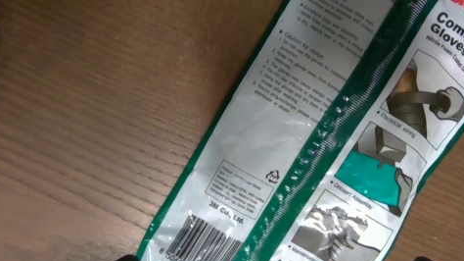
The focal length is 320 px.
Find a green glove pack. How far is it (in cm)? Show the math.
Position in the image: (348, 151)
Edge pixels: (246, 72), (419, 186)
Size in pixels = sqrt((419 - 246)^2 + (186 - 72)^2) = 207 px
Real size ≈ 12.4 cm
Depth = focal length * real size / size in pixels = 320 * 12.4 / 207 = 19.2 cm
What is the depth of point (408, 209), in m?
0.197
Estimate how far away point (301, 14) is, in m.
0.177
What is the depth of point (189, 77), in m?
0.188
